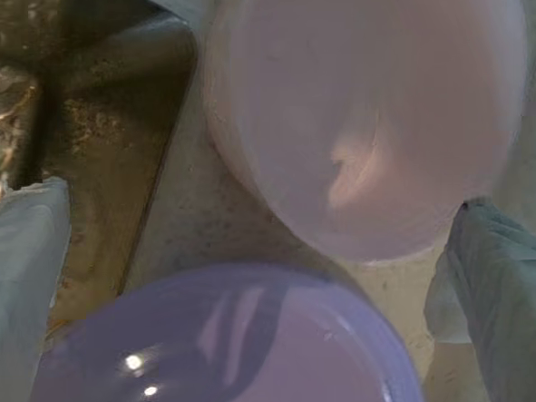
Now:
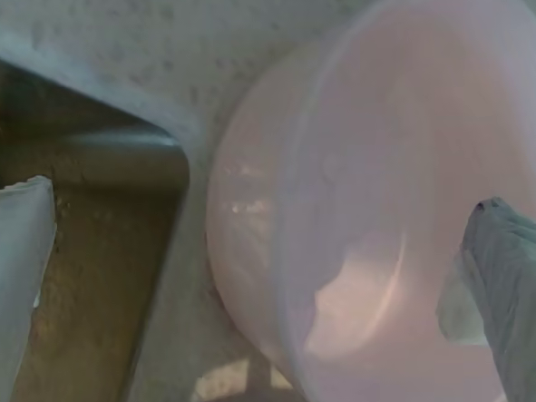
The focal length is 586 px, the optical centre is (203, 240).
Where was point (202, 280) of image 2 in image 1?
[202, 132]
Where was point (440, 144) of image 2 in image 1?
[406, 30]
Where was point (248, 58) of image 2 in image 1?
out of view
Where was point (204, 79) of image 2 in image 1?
out of view
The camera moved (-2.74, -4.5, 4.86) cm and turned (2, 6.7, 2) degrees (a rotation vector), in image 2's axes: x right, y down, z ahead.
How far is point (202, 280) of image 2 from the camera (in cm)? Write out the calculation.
In image 1: (202, 132)
Lens distortion: small
With the camera's turn undone = (202, 132) rotated by (-2, -6.7, -2) degrees = (130, 154)
Parallax in y = 154 - 280 = -126 px
Pixels from centre = 154 - 240 = -86 px
Depth = (focal length * move down - pixels from centre * move ahead) / parallax = (586 * (-4.5) - (-86) * 4.86) / (-126) = (-2637 - (-417.96)) / (-126) = -2219.04 / (-126) = 17.6 cm
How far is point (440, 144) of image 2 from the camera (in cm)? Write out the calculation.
In image 1: (406, 30)
Lens distortion: small
With the camera's turn undone = (406, 30) rotated by (-2, -6.7, -2) degrees = (323, 54)
Parallax in x = 323 - 440 = -117 px
Pixels from centre = 323 - 203 = 120 px
Depth = (focal length * move right - pixels from centre * move ahead) / parallax = (586 * (-2.74) - 120 * 4.86) / (-117) = (-1605.64 - 583.2) / (-117) = -2188.84 / (-117) = 18.7 cm
